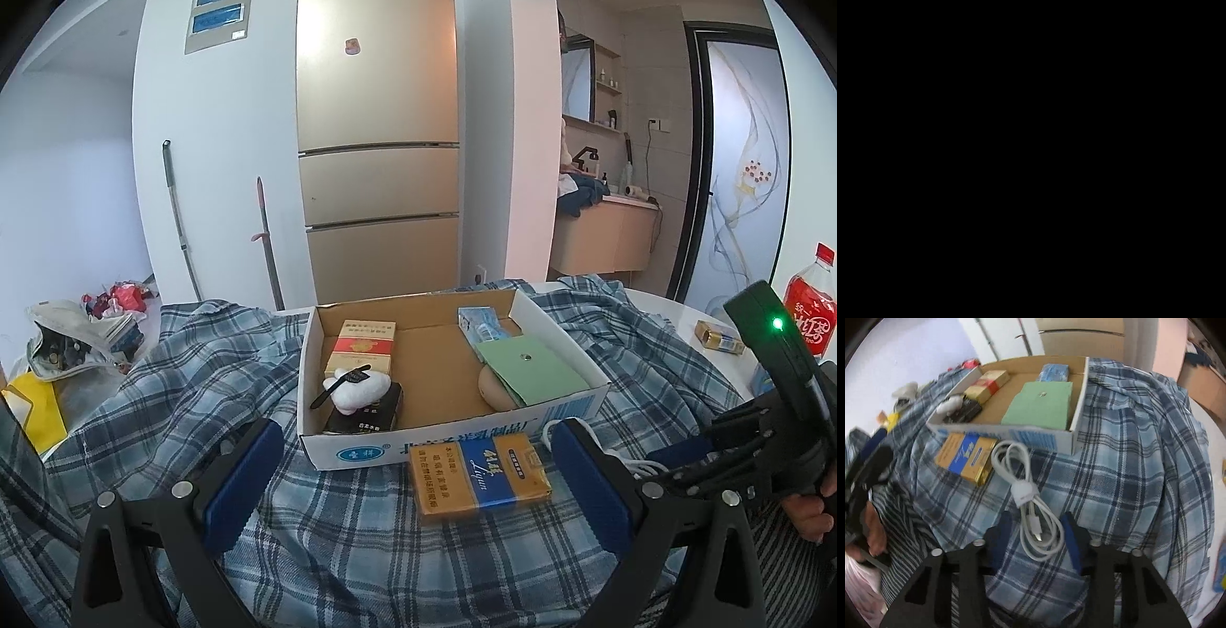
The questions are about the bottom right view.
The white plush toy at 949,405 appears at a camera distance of 17.7cm.
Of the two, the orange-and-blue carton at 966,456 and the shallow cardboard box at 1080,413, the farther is the orange-and-blue carton.
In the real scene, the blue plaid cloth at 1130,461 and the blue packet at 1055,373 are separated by 17.0cm, point to point.
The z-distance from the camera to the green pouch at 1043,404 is 15.2cm.
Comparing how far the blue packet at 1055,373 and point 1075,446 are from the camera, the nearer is point 1075,446.
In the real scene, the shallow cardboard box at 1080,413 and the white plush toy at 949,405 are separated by 18.6cm, point to point.
